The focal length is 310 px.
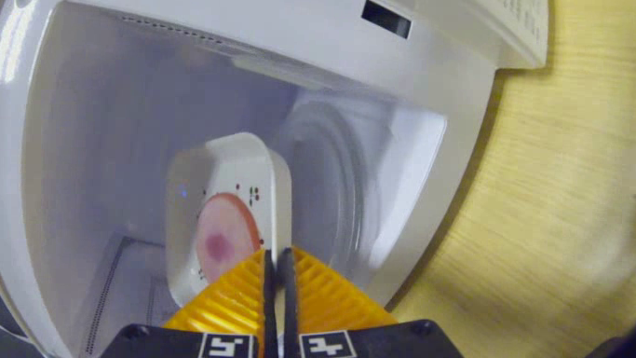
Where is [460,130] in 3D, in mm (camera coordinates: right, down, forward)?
(72, -24, 135)

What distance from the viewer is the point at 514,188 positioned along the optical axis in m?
0.137

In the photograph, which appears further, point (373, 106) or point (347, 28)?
point (373, 106)

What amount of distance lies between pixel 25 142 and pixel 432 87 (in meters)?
0.172

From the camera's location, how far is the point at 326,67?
0.102 meters

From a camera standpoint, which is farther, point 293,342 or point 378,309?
point 378,309

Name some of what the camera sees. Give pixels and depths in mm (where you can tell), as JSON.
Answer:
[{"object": "white plate", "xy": [230, 163]}, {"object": "flat round pink slice", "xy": [224, 247], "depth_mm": 192}]

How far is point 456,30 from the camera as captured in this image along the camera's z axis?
104 mm

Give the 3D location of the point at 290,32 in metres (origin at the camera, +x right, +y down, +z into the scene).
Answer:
(-0.008, -0.057, 0.091)

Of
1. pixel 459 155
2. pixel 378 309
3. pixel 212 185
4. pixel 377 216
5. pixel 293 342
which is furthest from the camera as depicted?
pixel 212 185

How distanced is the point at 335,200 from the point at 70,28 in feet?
0.627

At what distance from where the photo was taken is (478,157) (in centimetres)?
16.3

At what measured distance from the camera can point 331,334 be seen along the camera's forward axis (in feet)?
0.243

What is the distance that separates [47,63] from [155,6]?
0.052 meters

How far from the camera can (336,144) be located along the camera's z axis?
0.219 meters

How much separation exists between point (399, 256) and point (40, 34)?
199 mm

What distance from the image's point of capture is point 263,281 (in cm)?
11.6

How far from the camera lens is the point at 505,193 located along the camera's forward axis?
0.143 m
